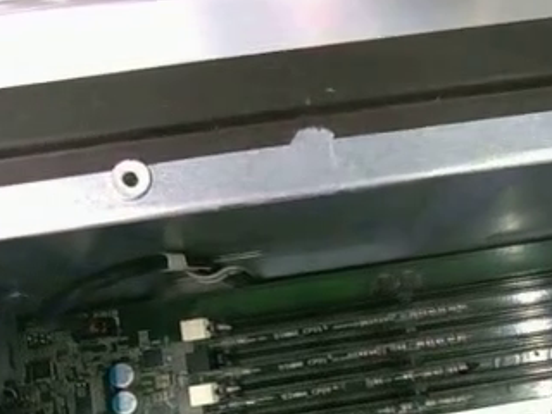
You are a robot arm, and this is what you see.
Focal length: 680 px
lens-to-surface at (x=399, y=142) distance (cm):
8.8
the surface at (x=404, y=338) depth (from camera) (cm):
23.0
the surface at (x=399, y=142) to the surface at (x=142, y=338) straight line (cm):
16.4
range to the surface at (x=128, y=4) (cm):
26.6
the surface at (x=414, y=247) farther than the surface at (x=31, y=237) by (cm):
13.3
